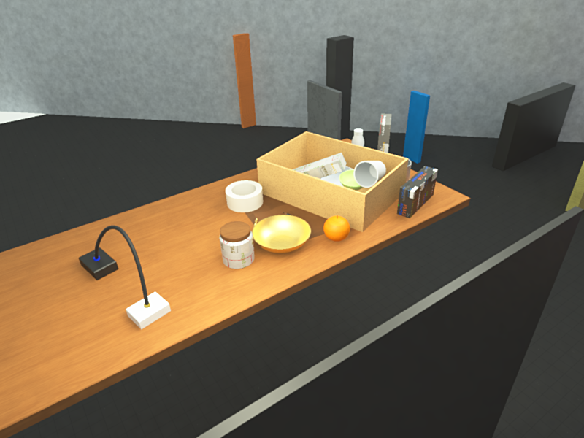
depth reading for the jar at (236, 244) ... 1.1 metres.
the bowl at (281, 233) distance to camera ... 1.2 metres.
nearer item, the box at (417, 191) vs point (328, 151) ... The box at (417, 191).
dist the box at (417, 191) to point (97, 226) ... 0.9 metres.
